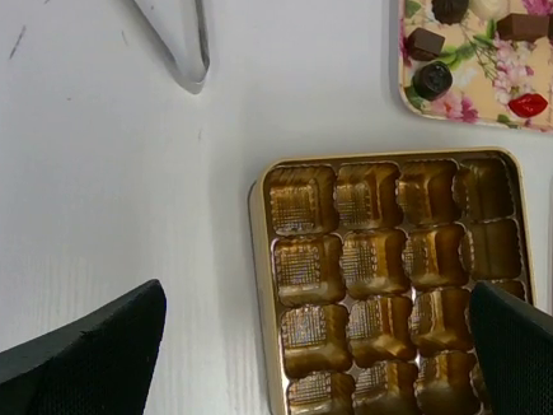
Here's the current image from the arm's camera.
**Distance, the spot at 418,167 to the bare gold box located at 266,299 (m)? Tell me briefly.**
Just about 0.136 m.

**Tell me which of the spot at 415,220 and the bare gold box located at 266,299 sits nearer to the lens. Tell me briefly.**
the bare gold box located at 266,299

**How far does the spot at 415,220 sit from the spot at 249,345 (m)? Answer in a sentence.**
It's about 0.145 m.

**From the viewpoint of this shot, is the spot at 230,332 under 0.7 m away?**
Yep.

